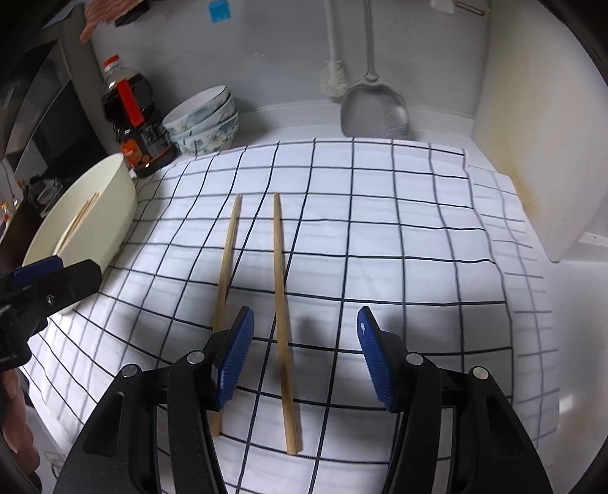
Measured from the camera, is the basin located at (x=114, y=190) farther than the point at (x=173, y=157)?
no
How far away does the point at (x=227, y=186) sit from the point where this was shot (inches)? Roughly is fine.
I'd say 11 in.
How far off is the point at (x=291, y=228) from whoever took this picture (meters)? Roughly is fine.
Approximately 0.22 m.
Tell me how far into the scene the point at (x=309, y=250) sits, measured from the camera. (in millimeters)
201 mm.
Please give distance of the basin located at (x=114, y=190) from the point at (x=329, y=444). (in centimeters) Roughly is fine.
Close to 34 cm.
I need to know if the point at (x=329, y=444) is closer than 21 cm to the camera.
yes
